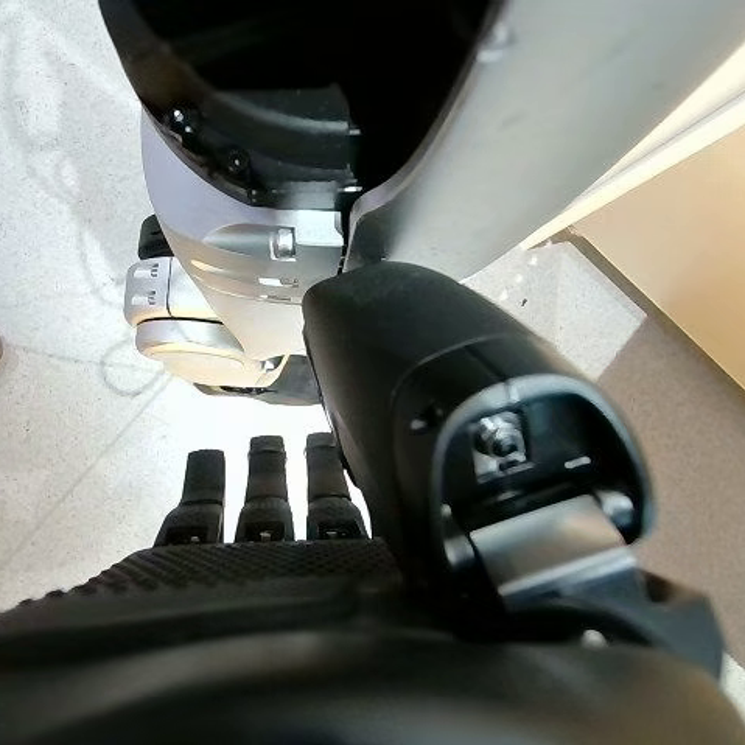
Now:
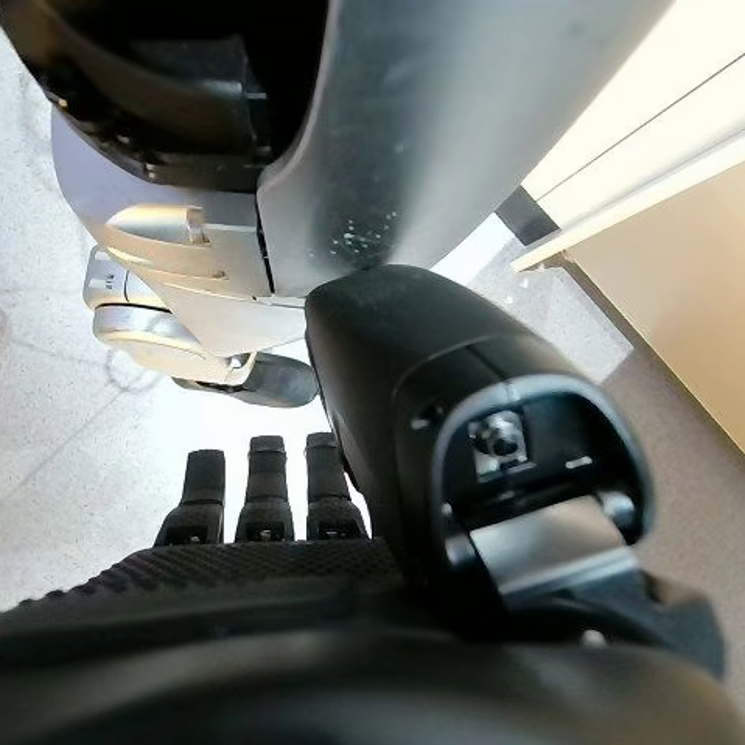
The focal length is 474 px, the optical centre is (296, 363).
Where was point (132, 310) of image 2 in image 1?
[177, 323]
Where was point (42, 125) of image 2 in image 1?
[48, 151]
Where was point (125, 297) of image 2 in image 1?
[168, 312]
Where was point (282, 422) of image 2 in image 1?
[305, 419]
